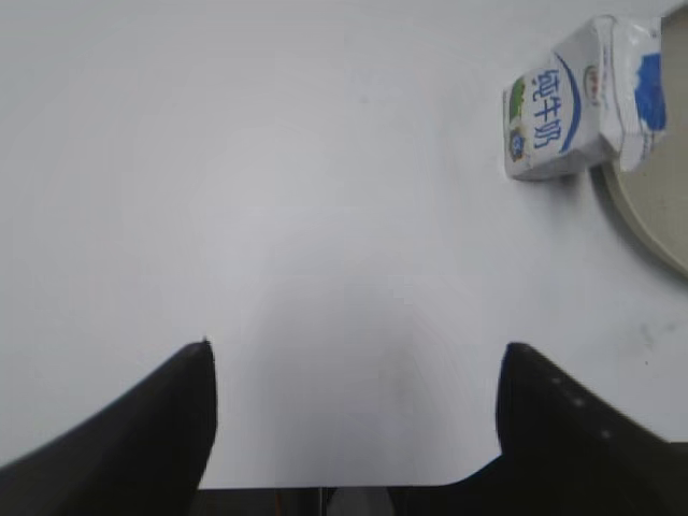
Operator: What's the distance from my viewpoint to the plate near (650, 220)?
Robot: 36 cm.
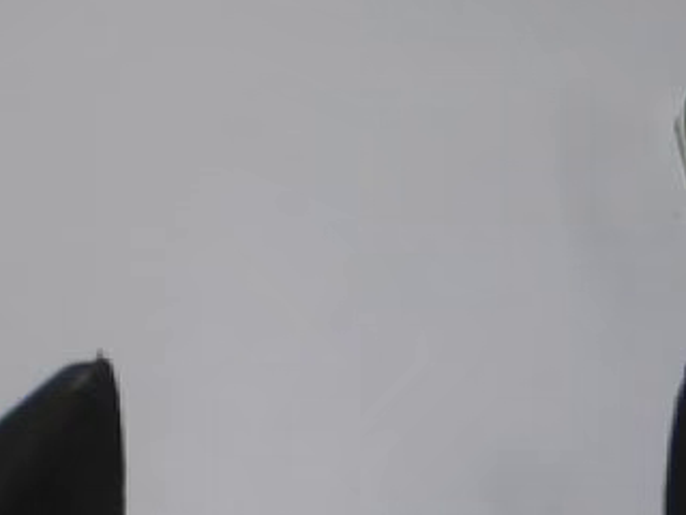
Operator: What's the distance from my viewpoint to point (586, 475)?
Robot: 36 cm.
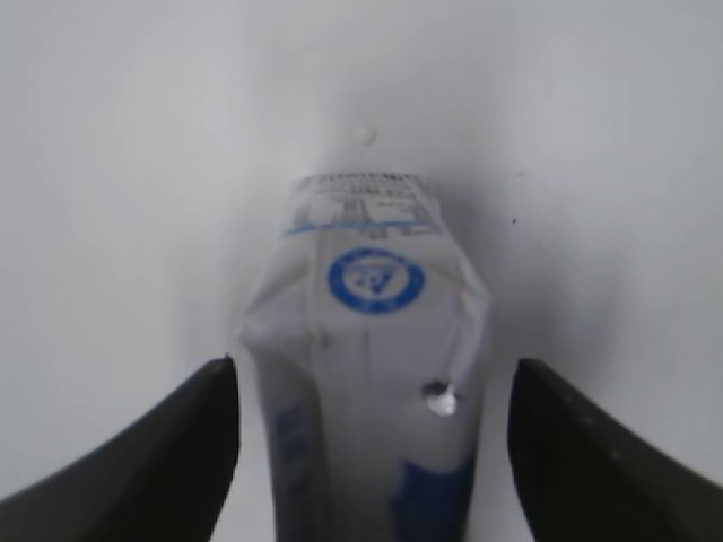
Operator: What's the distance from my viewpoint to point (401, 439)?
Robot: 8 cm.
